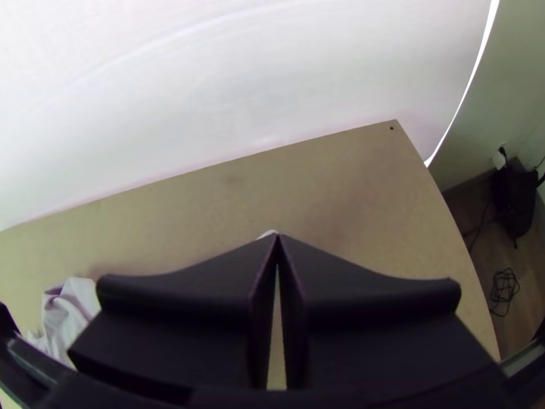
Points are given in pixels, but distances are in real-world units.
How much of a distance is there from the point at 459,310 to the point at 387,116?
0.394 m

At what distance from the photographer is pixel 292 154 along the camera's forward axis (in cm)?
42.3

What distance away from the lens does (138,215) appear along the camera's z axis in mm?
417

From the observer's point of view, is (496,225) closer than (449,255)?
No

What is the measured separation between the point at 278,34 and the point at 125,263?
0.423 m

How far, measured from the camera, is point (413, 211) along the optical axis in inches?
13.63

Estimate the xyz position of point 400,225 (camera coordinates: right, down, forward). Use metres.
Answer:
(0.182, 0.034, 0.342)

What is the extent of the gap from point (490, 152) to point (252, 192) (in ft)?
3.784

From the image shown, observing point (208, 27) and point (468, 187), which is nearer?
point (208, 27)

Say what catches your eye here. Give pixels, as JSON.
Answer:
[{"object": "shirt", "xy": [67, 311]}]

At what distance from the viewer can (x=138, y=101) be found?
32.2 cm

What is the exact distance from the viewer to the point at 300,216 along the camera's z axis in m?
0.374

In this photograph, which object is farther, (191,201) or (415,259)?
(191,201)

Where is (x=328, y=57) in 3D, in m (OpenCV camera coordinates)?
(0.083, -0.216, 0.334)

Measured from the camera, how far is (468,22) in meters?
0.290

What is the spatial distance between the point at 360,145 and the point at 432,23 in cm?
26.0

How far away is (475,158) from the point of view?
34.17 inches

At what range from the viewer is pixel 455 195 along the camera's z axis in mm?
1180
